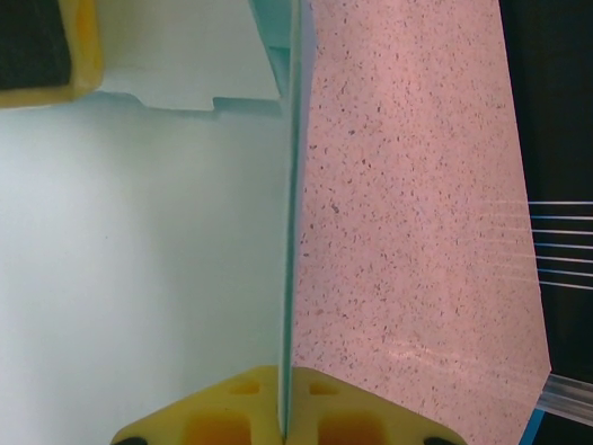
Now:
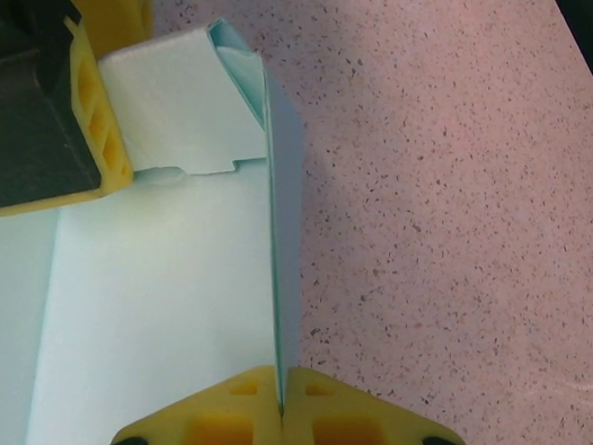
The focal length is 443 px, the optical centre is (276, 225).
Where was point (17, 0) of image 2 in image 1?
moved
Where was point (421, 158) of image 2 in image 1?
[352, 132]
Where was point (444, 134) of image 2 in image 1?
[378, 110]
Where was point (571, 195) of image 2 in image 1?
[471, 191]
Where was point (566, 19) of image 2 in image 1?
[500, 13]
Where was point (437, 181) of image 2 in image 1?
[363, 161]
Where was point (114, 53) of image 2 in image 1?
moved
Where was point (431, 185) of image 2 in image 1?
[356, 163]
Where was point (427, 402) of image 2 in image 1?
hidden
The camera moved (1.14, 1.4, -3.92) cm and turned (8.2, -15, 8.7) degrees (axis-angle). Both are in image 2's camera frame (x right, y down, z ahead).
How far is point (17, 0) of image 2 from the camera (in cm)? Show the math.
Same point in image 1: it moved, so can't triangulate
Estimated depth ≈ 7.8 cm
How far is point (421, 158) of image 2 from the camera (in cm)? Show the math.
Same point in image 1: (352, 132)
Lens distortion: small
Corrected for the turn = (352, 132) rotated by (-8.2, 15, -8.7) degrees = (465, 172)
Disparity in x = 465 − 421 = 44 px
Pixels from centre = 465 − 276 = 189 px
Depth = (focal length × move right − pixels from centre × move ahead) ÷ disparity = (443 × 1.14 − 189 × (-3.92)) ÷ 44 = (505.02 − (-740.88)) ÷ 44 = 1245.9 ÷ 44 = 28.3 cm
